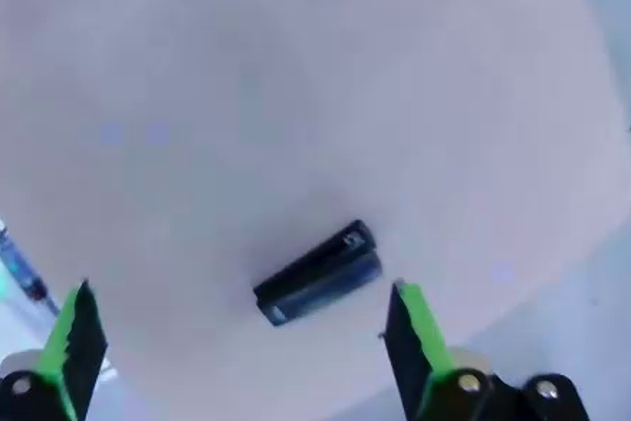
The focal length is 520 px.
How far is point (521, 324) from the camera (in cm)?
157.8
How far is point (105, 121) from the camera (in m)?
0.43
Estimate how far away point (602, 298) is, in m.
1.58
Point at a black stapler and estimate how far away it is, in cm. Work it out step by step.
Position in the image: (318, 273)
Opposite edges: (266, 315), (374, 243)
Size in the image = √((374 − 266)² + (315 − 243)²) = 130 px
Physical size ≈ 11.2 cm
Depth = focal length × physical size ÷ size in the image = 520 × 11.2 ÷ 130 = 44.8 cm
